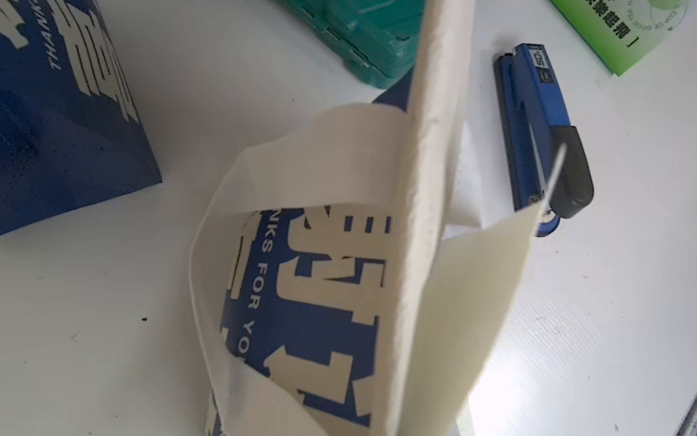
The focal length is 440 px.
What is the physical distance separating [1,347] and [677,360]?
51.6 centimetres

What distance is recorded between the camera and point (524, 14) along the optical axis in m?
0.425

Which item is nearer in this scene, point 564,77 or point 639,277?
point 639,277

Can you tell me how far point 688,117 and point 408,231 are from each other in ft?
1.648

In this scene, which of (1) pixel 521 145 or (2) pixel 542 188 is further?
(1) pixel 521 145

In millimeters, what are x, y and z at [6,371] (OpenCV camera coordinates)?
(-206, 88, 278)

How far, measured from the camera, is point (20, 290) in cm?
28.9

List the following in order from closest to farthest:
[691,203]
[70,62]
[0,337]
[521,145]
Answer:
[70,62] < [0,337] < [521,145] < [691,203]

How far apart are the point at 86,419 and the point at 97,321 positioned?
5.6cm

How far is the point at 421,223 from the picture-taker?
0.087m

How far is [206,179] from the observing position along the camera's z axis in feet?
1.076

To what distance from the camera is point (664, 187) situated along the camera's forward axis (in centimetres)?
41.2

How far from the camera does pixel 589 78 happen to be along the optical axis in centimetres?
42.4

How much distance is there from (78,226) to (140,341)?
3.27 inches

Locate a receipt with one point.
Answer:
(470, 316)

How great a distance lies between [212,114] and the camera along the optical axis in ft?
1.113

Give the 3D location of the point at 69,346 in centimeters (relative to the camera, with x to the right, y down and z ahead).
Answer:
(-17.5, 7.6, 28.7)

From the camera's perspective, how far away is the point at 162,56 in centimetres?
34.2
